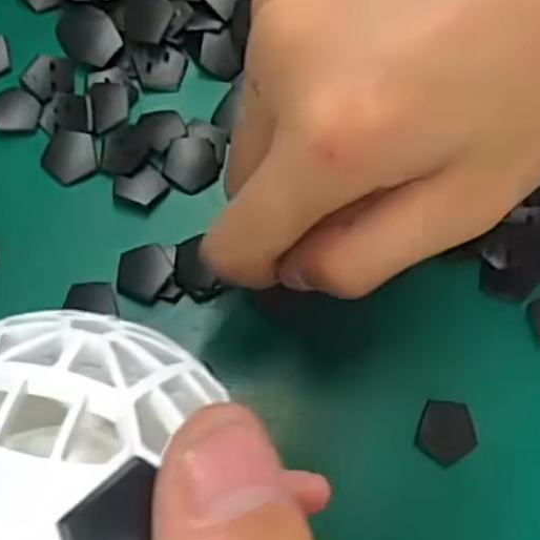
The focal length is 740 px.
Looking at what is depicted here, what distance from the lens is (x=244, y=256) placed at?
0.608 ft

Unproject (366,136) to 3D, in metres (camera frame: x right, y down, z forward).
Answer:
(0.020, -0.028, 0.162)

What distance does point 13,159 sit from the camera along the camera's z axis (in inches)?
10.06

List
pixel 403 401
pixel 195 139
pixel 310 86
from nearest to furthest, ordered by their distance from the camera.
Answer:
pixel 310 86 < pixel 403 401 < pixel 195 139

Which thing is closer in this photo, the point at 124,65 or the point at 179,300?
the point at 179,300

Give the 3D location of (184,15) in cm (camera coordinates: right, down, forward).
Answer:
(-3.1, -9.0, 27.4)

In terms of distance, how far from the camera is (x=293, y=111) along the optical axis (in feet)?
0.537

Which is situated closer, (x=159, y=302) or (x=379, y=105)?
(x=379, y=105)

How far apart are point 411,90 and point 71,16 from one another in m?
0.163

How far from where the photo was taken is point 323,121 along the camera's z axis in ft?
0.527

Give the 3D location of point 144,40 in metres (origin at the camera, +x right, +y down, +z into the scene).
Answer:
(-0.046, -0.081, 0.273)

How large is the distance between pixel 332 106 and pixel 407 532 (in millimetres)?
129

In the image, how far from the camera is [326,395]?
0.775 feet

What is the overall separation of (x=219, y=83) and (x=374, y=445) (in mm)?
139

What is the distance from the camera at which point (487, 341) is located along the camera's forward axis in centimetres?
24.3

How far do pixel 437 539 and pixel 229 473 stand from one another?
15.2cm

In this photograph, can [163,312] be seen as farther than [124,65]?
No

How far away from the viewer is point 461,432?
0.232 metres

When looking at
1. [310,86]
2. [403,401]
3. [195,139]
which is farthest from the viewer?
[195,139]

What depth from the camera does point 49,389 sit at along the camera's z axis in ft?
0.317

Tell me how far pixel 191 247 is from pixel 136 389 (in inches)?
5.83

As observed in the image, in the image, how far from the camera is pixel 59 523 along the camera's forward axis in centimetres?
8.6
